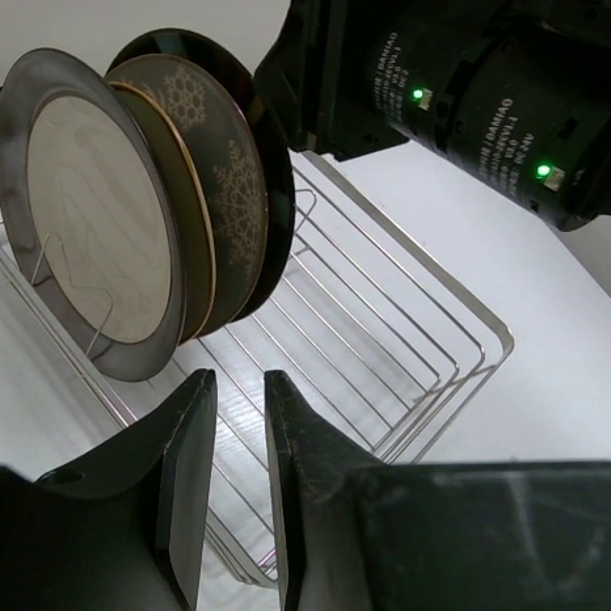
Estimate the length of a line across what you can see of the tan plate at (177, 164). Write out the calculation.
Physical size ≈ 14.5 cm
Opposite edges: (145, 94), (207, 320)
Size in pixels = √((207 − 145)² + (320 − 94)²) = 234 px
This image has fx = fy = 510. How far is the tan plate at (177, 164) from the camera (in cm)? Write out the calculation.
Distance = focal length × physical size ÷ size in pixels = 510 × 14.5 ÷ 234 = 31.6 cm
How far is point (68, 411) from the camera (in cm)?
40.0
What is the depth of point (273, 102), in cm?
27.7
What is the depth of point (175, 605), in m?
0.086
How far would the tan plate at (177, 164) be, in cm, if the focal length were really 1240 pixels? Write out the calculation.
Distance = focal length × physical size ÷ size in pixels = 1240 × 14.5 ÷ 234 = 76.8 cm
